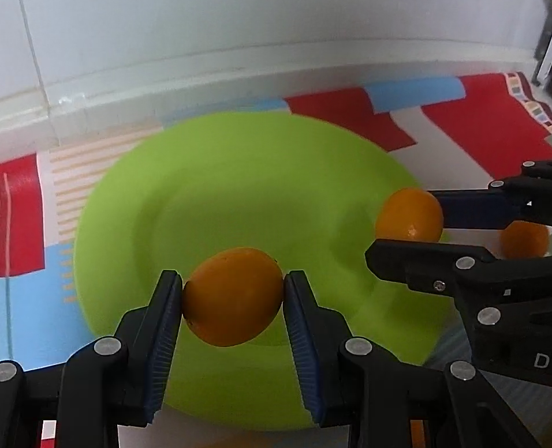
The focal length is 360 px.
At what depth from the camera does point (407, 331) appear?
0.166 metres

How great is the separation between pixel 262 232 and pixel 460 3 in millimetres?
355

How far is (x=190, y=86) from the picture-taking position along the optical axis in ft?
0.813

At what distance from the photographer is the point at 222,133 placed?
0.248 metres

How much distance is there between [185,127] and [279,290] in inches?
6.68

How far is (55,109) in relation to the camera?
0.699 ft

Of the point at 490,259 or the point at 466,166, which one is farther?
the point at 466,166

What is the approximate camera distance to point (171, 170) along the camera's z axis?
0.223m

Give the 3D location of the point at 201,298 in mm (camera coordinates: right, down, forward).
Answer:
(-23, 23, 106)

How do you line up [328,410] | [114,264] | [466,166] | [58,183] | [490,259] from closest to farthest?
[328,410] < [490,259] < [114,264] < [58,183] < [466,166]

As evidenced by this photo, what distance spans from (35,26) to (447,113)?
0.384 m

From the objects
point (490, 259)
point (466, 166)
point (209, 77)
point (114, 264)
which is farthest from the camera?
point (466, 166)

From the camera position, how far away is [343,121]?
0.959 ft

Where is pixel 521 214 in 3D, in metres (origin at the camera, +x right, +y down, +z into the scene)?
(0.109, -0.001, 0.129)

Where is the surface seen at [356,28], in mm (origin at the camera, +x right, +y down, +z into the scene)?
(80, -178, 287)

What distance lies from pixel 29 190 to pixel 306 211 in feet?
0.629

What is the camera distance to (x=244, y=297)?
4.21 inches

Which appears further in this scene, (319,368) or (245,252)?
(245,252)

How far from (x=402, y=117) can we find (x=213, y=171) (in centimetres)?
19.9

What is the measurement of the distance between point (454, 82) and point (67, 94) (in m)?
0.403

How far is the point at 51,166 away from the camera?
216 millimetres

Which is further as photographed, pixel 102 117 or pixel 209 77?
pixel 209 77

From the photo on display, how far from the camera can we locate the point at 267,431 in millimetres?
142
